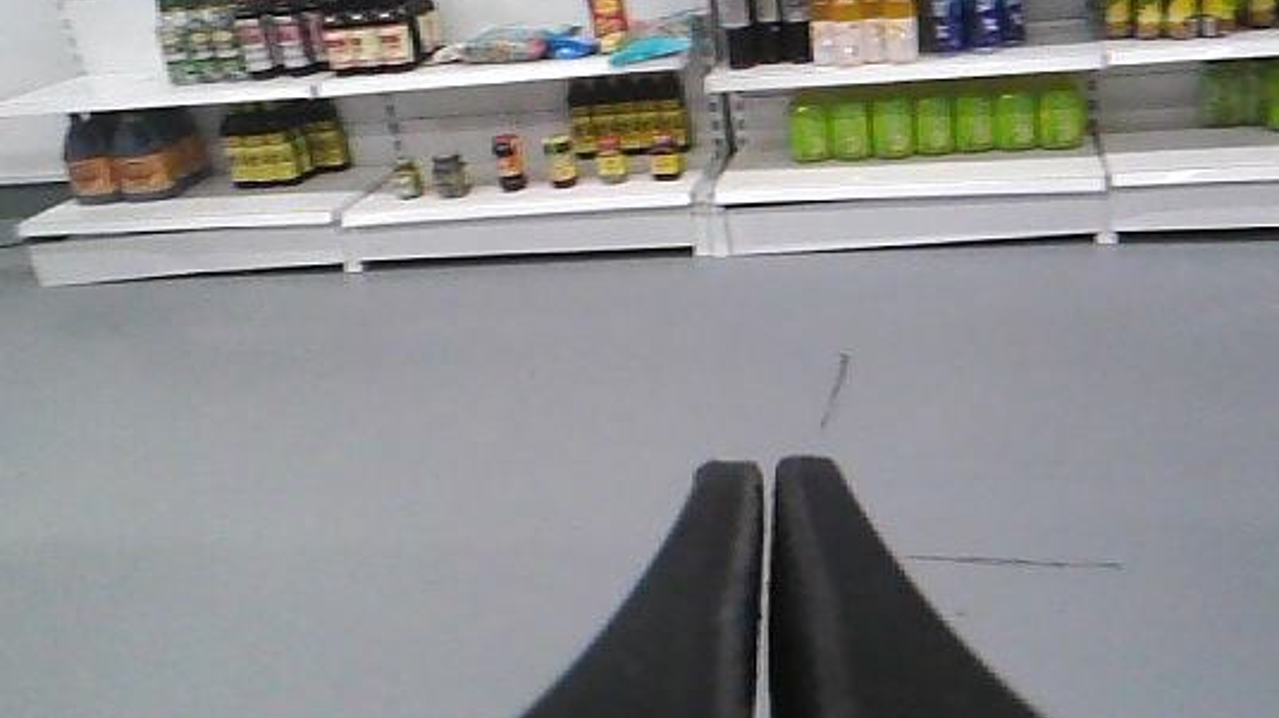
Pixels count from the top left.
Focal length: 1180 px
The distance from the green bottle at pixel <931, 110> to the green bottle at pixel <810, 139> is 32.2cm.
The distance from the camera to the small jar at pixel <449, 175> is 276.9cm.
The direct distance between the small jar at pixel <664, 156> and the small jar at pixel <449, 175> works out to 51.6cm.
